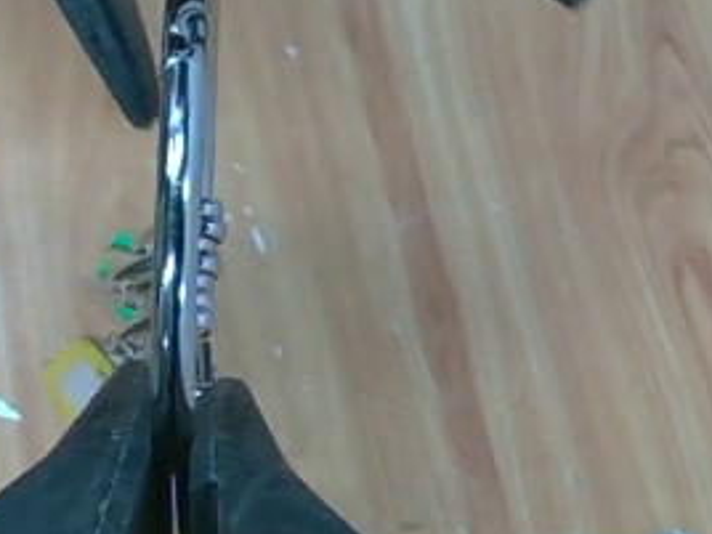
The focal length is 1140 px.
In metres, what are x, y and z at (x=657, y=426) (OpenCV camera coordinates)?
(0.099, 0.053, 0.394)

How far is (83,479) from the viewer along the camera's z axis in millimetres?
104

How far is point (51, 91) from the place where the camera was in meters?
0.38

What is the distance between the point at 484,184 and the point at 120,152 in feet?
0.41

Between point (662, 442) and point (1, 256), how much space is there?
22.7 centimetres

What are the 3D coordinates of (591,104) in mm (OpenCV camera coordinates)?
(82, -58, 420)

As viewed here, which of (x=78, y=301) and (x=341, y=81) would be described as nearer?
(x=78, y=301)

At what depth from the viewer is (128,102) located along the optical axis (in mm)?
177

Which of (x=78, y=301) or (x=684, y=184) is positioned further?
(x=684, y=184)

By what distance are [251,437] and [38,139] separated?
0.28 metres

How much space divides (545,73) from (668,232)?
0.232 feet

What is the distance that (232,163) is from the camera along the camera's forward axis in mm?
387

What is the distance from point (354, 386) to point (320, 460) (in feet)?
0.09

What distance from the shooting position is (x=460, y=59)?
1.359 feet

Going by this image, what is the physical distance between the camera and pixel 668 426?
1.295 ft

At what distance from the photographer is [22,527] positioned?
0.301 ft

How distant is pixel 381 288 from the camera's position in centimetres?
38.6

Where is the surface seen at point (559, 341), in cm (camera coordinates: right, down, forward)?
(6.7, 2.5, 39.4)

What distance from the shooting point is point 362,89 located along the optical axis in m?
0.40

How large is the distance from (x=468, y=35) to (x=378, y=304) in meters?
0.11

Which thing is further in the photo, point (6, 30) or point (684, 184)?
point (684, 184)
